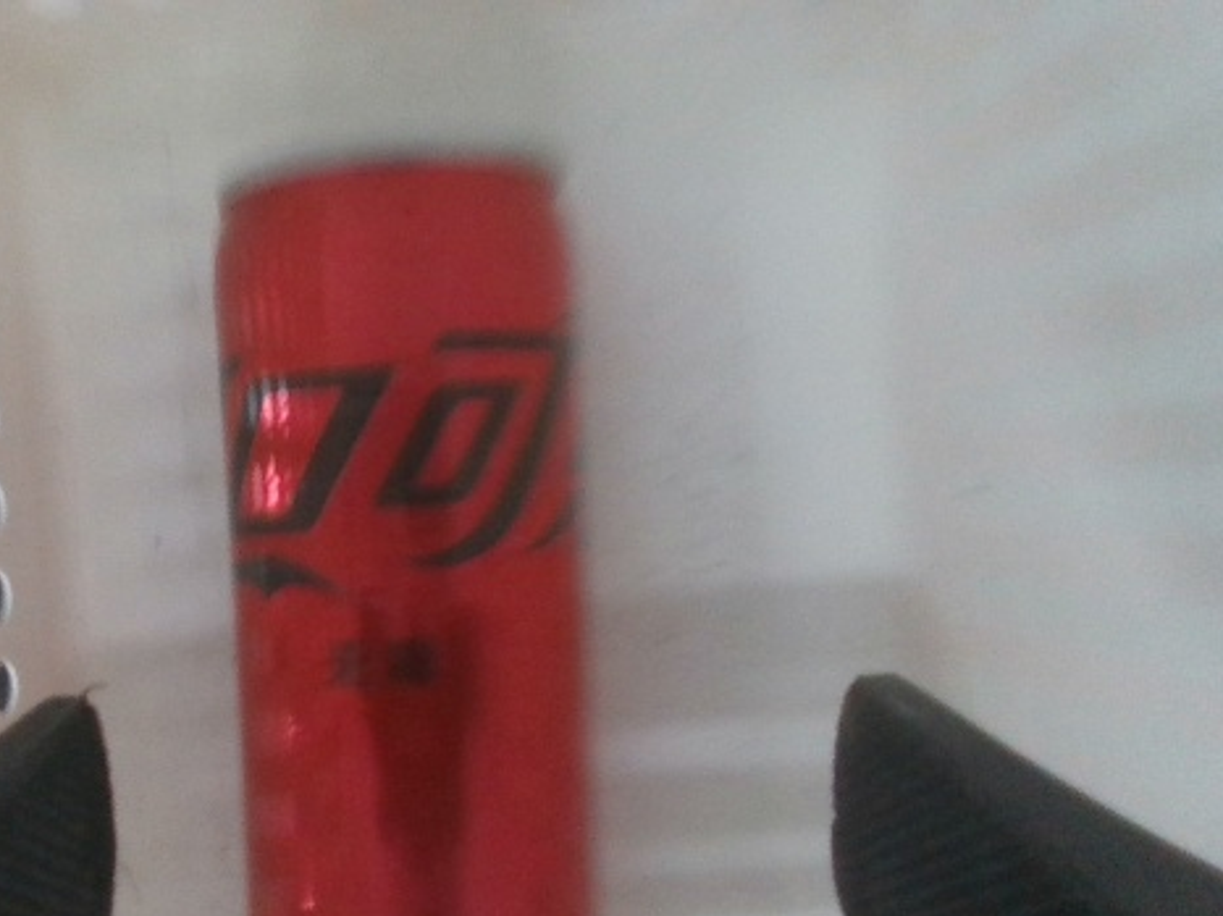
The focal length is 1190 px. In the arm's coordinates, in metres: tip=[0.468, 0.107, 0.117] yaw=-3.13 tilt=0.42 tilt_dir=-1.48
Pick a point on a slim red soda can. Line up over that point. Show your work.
Slim red soda can: pixel (392, 528)
Spot straight below the gripper: (482, 687)
Offset right in the picture ~ -0.012 m
Offset up in the picture ~ 0.023 m
Picture right, in the arm's axes = (cos(yaw), sin(yaw)) = (cos(-3.13), sin(-3.13)) = (-1.000, -0.012)
Picture up, in the arm's axes = (-sin(yaw), cos(yaw)) = (0.012, -1.000)
Move = offset right * picture right + offset up * picture up = -0.012 * (-1.000, -0.012) + 0.023 * (0.012, -1.000) = (0.012, -0.023) m
Goal = tip + move = (0.468, 0.107) + (0.012, -0.023) = (0.480, 0.084) m
Length of the move = sqrt(0.012**2 + (-0.023)**2) = 0.026 m
Lined up to begin with (within 0.02 m)? 0.026 >= 0.02, so no
